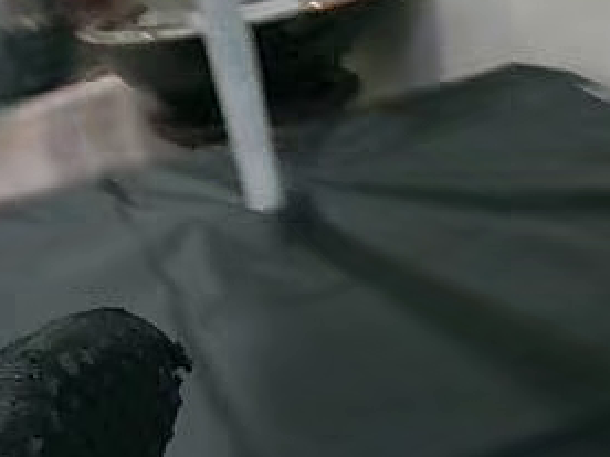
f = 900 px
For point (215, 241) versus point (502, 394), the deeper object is point (215, 241).
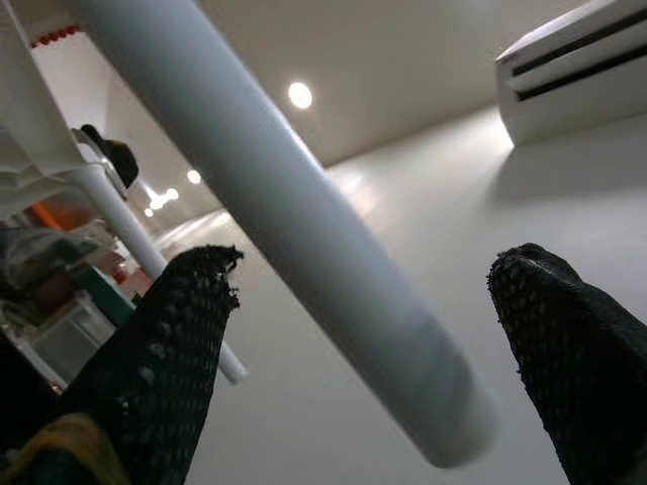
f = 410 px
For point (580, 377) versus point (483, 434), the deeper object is point (483, 434).
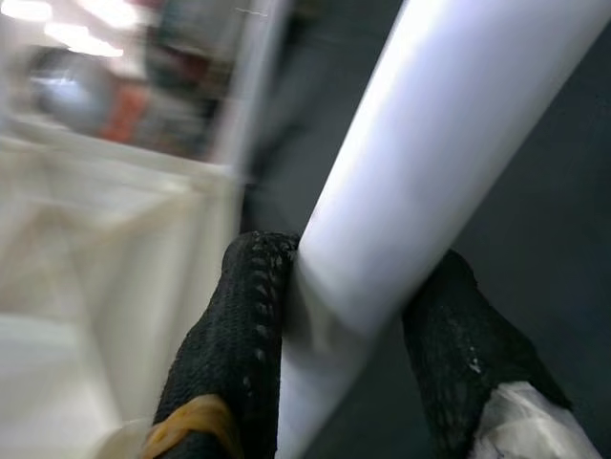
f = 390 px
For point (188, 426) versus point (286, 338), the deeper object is point (286, 338).
